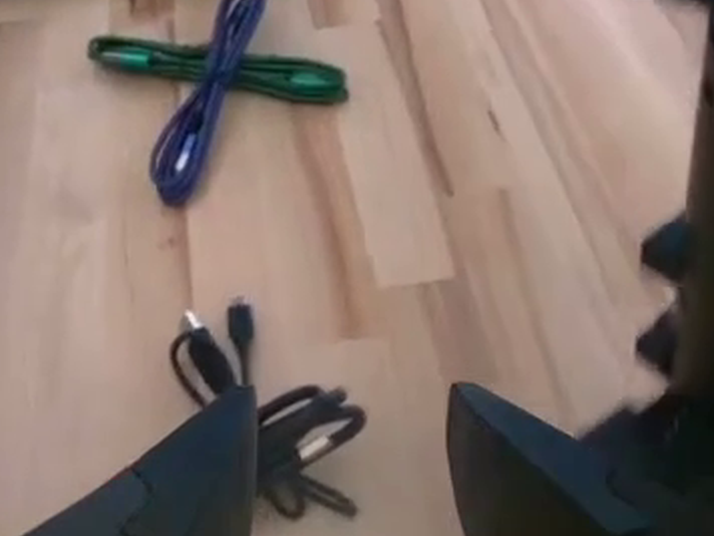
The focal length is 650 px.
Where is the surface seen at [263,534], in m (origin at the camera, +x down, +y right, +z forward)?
(0.112, -0.039, 0.264)

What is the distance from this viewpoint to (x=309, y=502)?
272mm

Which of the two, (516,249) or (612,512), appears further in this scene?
(516,249)

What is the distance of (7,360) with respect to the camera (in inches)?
11.99

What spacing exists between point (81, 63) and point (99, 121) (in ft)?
0.20

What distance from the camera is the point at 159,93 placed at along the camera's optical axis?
0.41m

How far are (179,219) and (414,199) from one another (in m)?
0.13

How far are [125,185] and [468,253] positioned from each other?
19.6 centimetres

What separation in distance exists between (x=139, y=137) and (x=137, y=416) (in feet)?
0.59

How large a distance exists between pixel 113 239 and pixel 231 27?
157 millimetres

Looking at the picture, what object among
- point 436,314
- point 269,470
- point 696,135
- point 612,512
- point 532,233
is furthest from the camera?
point 532,233

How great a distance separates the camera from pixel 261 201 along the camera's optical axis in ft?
1.18

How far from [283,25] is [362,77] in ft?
0.24

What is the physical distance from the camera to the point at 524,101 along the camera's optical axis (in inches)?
15.96

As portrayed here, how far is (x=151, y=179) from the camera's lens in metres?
0.37

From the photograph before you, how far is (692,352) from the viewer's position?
0.17m

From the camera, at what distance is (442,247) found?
346 mm

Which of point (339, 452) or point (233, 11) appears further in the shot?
point (233, 11)

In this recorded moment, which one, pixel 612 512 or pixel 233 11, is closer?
pixel 612 512

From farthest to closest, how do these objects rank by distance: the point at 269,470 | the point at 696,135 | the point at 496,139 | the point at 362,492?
the point at 496,139 > the point at 362,492 > the point at 269,470 > the point at 696,135

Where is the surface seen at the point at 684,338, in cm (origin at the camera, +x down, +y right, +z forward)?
(1.8, 8.2, 17.1)

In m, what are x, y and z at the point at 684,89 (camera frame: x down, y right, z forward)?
(-0.106, 0.195, 0.412)

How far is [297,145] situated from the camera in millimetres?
385
